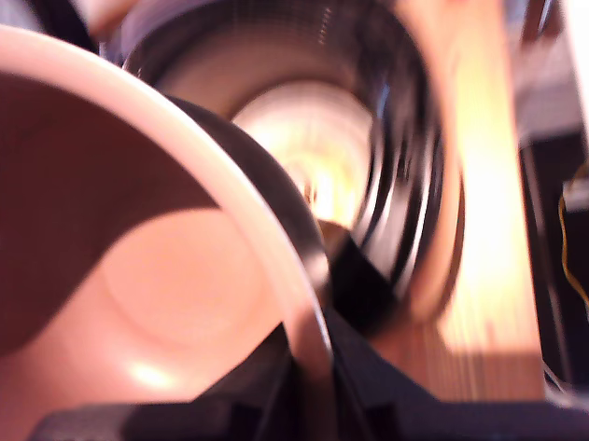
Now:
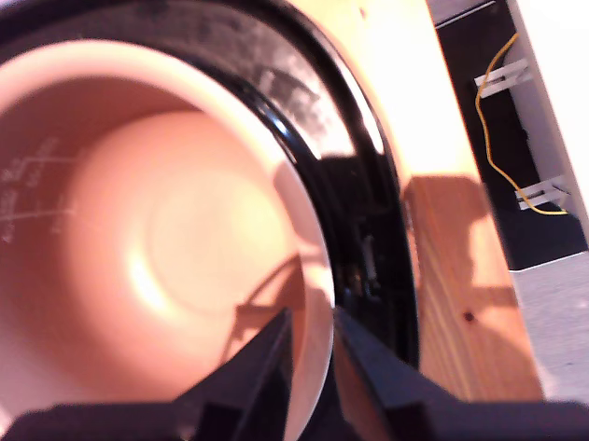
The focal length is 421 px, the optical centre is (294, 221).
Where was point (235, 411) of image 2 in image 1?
on the gripper
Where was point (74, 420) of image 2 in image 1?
on the gripper
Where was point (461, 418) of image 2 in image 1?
on the gripper
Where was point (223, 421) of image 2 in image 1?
on the gripper
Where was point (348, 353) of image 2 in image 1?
on the gripper
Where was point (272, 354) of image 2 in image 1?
on the gripper
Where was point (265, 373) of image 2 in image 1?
on the gripper
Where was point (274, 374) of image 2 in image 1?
on the gripper
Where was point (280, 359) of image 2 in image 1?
on the gripper
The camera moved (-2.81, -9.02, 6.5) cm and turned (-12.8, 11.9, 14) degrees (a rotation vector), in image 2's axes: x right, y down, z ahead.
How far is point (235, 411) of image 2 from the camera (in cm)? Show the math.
In image 1: it moves with the camera, so can't triangulate
Estimated depth ~ 7.4 cm
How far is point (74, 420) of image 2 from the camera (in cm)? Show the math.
In image 1: it moves with the camera, so can't triangulate
Estimated depth ~ 5.7 cm
